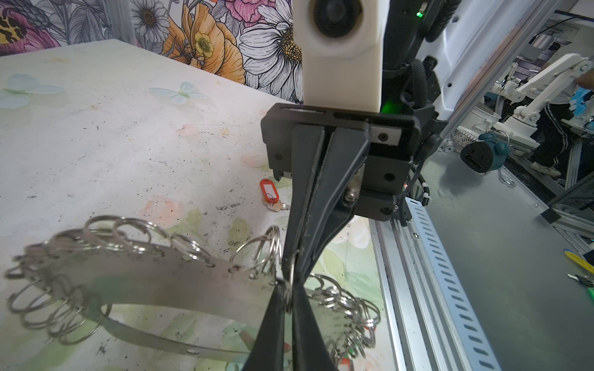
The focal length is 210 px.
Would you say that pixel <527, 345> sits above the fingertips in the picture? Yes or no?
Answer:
No.
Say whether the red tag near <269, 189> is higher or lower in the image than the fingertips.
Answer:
In the image, the red tag near <269, 189> appears higher than the fingertips.
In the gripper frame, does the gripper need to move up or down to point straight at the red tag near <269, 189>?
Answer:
Go down.
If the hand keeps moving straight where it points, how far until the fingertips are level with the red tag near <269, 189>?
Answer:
Roughly 8.7 in ahead of the tips.
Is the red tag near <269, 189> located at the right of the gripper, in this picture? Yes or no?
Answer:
No.
